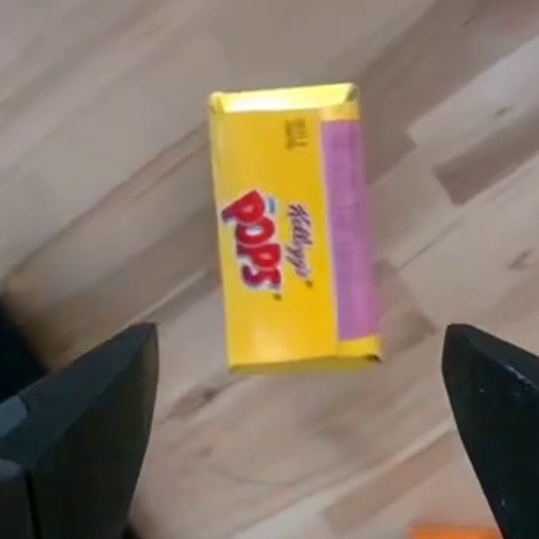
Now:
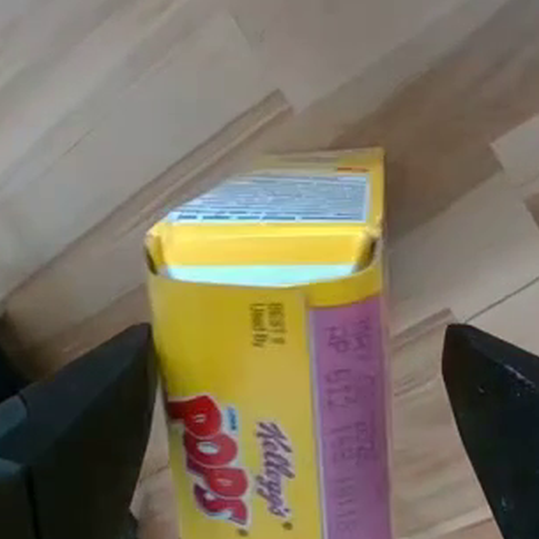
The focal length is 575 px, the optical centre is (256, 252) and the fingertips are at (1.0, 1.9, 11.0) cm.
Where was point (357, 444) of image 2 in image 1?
[356, 225]
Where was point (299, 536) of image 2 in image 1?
[317, 290]
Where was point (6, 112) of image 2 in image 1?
[20, 113]
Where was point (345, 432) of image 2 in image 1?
[344, 210]
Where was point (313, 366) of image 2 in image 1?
[324, 161]
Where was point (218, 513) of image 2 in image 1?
[260, 284]
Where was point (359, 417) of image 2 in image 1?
[352, 201]
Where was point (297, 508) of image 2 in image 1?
[315, 268]
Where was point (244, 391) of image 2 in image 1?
[280, 186]
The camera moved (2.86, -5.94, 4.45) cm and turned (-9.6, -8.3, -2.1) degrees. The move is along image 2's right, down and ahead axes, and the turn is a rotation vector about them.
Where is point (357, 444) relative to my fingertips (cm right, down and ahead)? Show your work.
Same point in image 1: (356, 225)
Lens distortion: small
Without the rotation = (356, 225) rotated by (9.6, 8.3, 2.1) degrees = (451, 129)
Shift in y = 129 - 444 = -315 px
Pixels from centre = 129 - 252 = -123 px
Depth = (focal length * move down - pixels from centre * move ahead) / shift = (575 * (-5.94) - (-123) * 4.45) / (-315) = (-3415.5 - (-547.35)) / (-315) = -2868.15 / (-315) = 9.1 cm
Right of the camera = (x - centre x) * depth / focal length = (357 - 256) * 9.1 / 575 = 1.6 cm
Down from the camera = (y - centre y) * depth / focal length = (444 - 252) * 9.1 / 575 = 3.0 cm
Offset = (right, down, depth) - fingertips = (1.6, 3.0, 9.1) - (1.0, 1.9, 11.0) = (0.6, 1.1, -1.9) cm
If I closed now, would that point be between the fingertips? yes
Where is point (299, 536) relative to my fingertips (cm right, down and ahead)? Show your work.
Same point in image 1: (317, 290)
Lens distortion: small
Without the rotation = (317, 290) rotated by (9.6, 8.3, 2.1) degrees = (404, 197)
Shift in y = 197 - 536 = -339 px
Pixels from centre = 197 - 252 = -55 px
Depth = (focal length * move down - pixels from centre * move ahead) / shift = (575 * (-5.94) - (-55) * 4.45) / (-339) = (-3415.5 - (-244.75)) / (-339) = -3170.75 / (-339) = 9.4 cm
Right of the camera = (x - centre x) * depth / focal length = (299 - 256) * 9.4 / 575 = 0.7 cm
Down from the camera = (y - centre y) * depth / focal length = (536 - 252) * 9.4 / 575 = 4.6 cm
Offset = (right, down, depth) - fingertips = (0.7, 4.6, 9.4) - (1.0, 1.9, 11.0) = (-0.3, 2.7, -1.6) cm
If I closed now, would that point be between the fingertips? no
